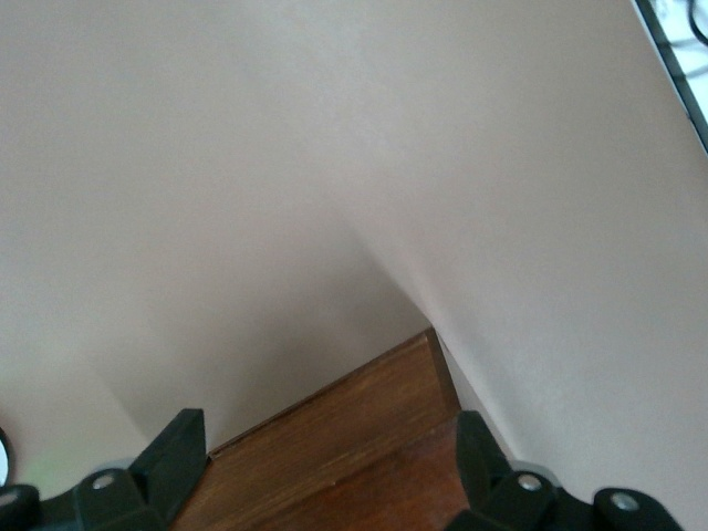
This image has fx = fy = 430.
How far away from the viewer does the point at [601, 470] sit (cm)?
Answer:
53.8
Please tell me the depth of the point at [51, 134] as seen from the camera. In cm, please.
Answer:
50.5
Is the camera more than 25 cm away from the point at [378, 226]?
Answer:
yep
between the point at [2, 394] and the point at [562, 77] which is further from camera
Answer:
point at [2, 394]
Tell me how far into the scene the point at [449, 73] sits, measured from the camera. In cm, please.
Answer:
46.7
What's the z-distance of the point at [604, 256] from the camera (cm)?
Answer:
49.1
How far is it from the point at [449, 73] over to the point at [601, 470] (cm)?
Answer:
51.9
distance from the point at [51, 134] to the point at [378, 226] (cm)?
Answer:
40.4
